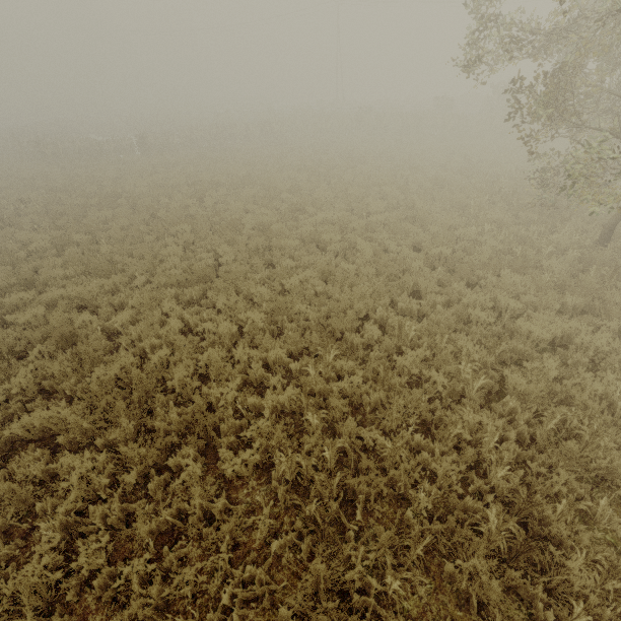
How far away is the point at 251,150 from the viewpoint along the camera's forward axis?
23568 millimetres

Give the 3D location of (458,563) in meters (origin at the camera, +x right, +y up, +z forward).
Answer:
(1.63, -2.80, 3.64)

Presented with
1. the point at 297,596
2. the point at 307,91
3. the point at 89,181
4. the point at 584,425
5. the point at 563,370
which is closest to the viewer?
the point at 297,596

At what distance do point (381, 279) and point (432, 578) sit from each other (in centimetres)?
636

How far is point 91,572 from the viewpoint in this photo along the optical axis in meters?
4.09

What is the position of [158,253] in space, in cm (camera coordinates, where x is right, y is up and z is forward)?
(-506, 192, 1078)

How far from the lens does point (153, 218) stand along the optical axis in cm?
1392

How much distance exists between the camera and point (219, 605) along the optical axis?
3.64 meters

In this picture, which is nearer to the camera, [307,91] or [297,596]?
[297,596]

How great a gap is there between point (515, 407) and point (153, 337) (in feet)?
23.4

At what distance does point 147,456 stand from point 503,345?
6.42m

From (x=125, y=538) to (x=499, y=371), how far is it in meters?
6.81

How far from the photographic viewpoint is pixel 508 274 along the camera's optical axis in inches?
330

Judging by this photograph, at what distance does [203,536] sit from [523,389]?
17.5 feet

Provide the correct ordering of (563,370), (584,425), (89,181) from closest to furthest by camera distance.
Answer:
(584,425), (563,370), (89,181)

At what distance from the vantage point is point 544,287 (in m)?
8.05

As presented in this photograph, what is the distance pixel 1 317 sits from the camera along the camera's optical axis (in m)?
8.38

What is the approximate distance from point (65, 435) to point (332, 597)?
4.60m

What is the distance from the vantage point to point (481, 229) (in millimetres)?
11501

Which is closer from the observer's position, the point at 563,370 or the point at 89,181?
the point at 563,370

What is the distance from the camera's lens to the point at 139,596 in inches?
149

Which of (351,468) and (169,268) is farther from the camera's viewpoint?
(169,268)
